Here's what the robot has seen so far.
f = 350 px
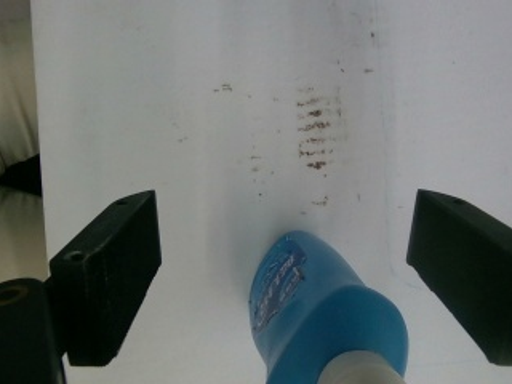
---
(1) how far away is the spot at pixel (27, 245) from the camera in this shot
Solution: It's roughly 43.9 cm from the lens.
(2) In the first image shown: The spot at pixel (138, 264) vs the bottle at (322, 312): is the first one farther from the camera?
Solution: no
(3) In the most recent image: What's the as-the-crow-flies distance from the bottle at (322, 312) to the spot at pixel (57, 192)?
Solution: Looks like 25.0 cm.
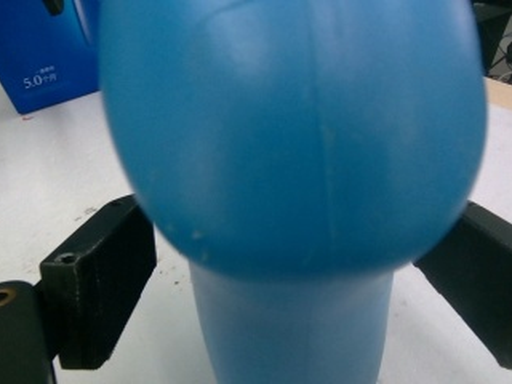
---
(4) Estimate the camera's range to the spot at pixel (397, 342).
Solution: 16.4 cm or so.
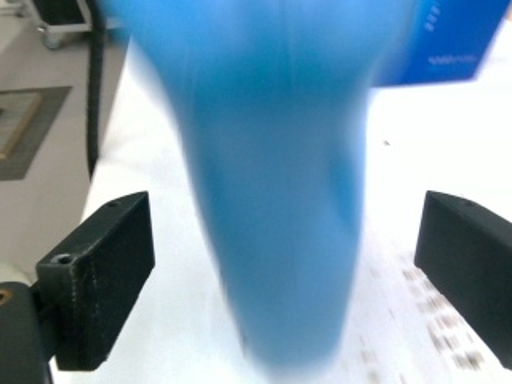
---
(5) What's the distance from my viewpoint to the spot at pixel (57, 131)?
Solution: Estimated at 147.8 cm.
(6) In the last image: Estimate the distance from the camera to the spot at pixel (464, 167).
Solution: I'd say 28.1 cm.
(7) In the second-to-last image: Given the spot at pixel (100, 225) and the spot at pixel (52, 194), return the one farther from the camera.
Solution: It's the spot at pixel (52, 194).
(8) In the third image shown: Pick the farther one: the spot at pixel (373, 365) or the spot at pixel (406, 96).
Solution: The spot at pixel (406, 96), I'd say.
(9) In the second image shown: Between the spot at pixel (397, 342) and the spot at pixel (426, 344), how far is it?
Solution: About 1.3 cm apart.
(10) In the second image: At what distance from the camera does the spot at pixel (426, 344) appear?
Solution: Close to 16.3 cm.
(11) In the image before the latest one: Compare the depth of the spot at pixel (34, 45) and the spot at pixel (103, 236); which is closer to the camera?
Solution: Pretty sure it's the spot at pixel (103, 236).
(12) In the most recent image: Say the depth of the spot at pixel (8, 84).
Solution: That's 176.1 cm.
